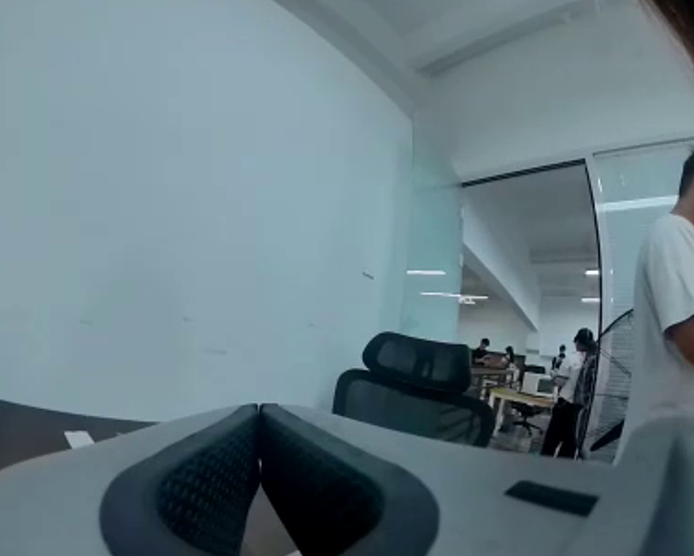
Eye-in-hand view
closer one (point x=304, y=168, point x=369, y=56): Point x=304, y=168
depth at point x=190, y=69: 752 millimetres
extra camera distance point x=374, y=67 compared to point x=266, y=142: 1219 millimetres
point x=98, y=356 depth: 542 millimetres
